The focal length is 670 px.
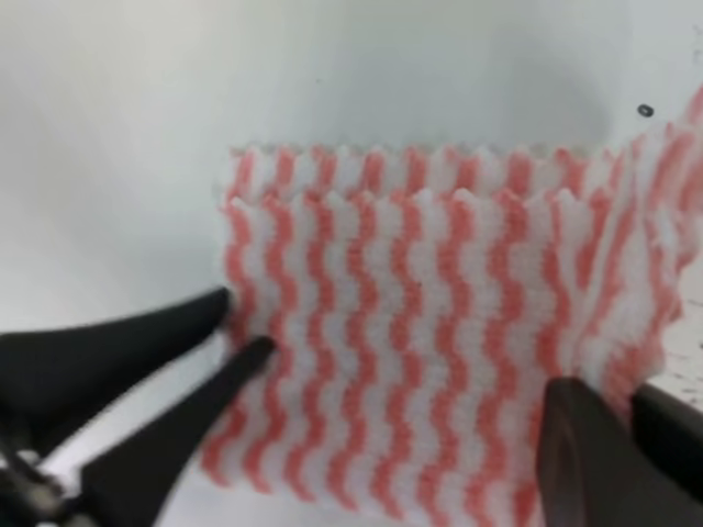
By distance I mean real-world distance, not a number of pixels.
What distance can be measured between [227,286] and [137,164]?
65 millimetres

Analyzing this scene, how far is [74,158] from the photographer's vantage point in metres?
0.239

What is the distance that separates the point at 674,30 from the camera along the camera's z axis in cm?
17.1

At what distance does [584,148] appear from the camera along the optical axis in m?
0.179

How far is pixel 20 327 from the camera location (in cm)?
25.3

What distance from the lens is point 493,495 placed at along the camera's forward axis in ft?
0.518

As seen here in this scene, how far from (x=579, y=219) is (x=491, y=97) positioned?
0.048m

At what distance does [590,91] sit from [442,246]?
0.184 feet

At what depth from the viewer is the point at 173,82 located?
224mm

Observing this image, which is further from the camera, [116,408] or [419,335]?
[116,408]

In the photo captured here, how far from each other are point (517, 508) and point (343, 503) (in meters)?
0.043

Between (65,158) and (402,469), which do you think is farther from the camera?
(65,158)

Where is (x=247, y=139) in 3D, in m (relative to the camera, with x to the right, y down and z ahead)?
(-0.029, -0.046, 0.215)

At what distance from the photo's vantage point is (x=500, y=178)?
0.612 ft

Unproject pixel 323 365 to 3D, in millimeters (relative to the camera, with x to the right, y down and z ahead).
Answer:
(-4, 22, 176)

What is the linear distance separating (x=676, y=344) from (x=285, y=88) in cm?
13.2

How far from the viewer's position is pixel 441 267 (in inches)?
7.11

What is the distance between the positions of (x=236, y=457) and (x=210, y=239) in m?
0.075

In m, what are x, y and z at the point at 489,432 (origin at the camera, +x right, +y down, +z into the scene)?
(0.038, 0.037, 0.169)

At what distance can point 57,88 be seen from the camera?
0.791ft

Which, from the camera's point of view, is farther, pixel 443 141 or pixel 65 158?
pixel 65 158
